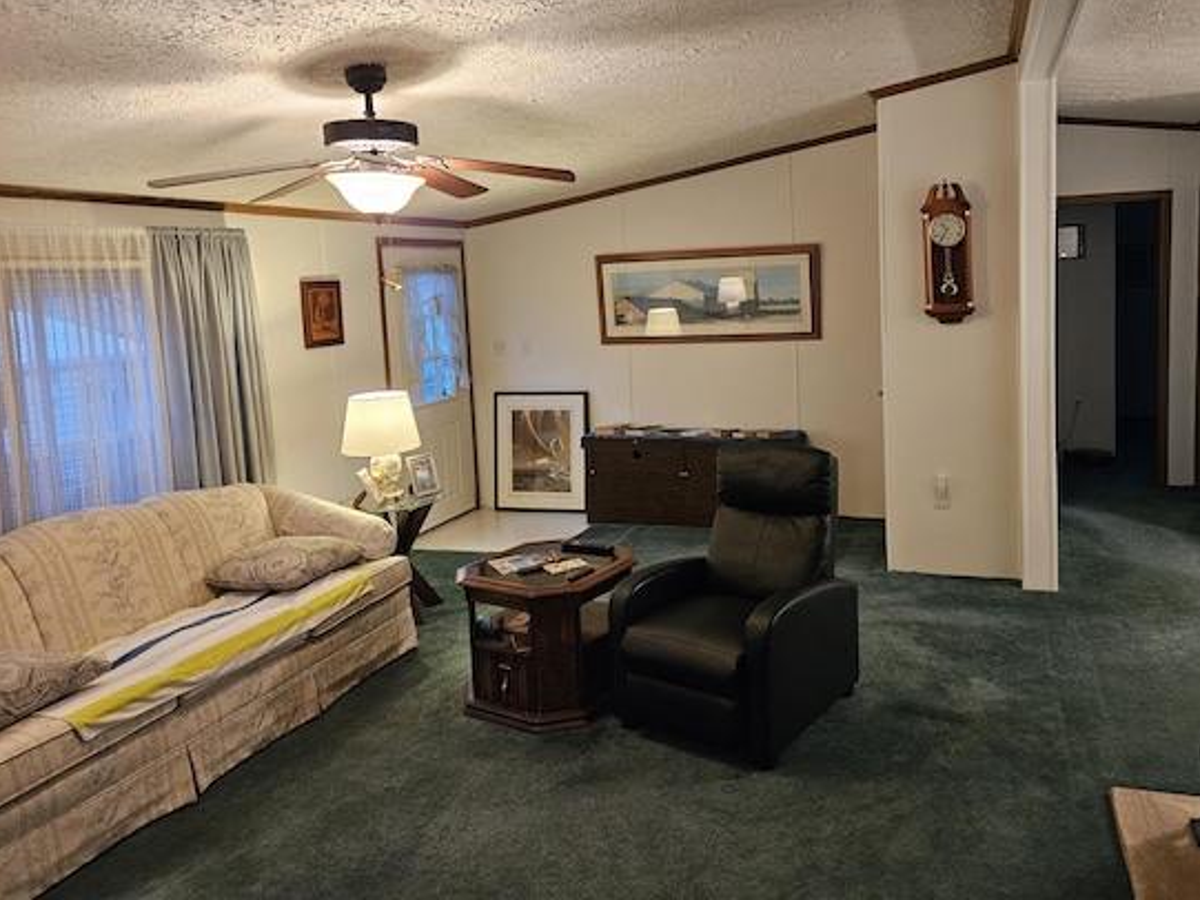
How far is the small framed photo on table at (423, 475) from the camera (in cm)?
511.3
